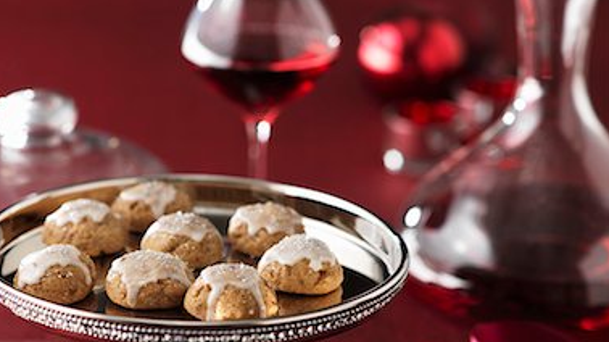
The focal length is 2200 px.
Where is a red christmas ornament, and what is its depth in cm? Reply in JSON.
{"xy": [411, 55], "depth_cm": 178.1}
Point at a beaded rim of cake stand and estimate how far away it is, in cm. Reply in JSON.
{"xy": [182, 333], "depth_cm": 115.6}
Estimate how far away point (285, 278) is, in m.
1.24
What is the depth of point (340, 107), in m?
1.91
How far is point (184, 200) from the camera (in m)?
1.35
